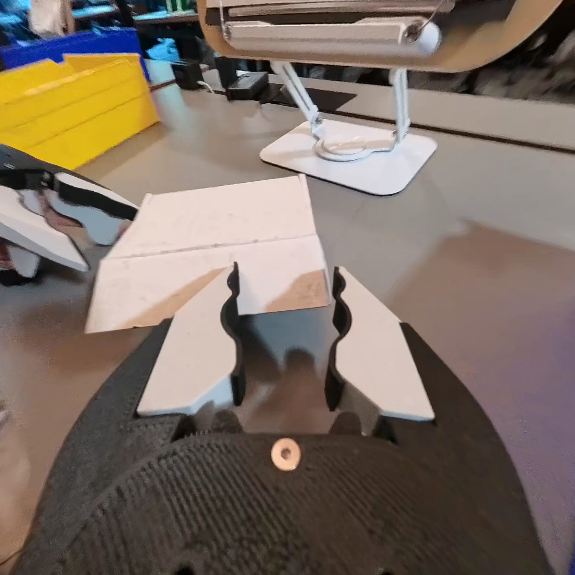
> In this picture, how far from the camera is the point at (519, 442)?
I'd estimate 140 millimetres.
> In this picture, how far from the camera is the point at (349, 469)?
I'd estimate 48 millimetres.
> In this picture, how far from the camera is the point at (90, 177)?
I'd estimate 391 millimetres.
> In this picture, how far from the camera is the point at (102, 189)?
I'd estimate 249 millimetres.
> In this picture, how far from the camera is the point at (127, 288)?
I'd estimate 156 millimetres.
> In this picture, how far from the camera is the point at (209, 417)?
I'd estimate 67 millimetres.
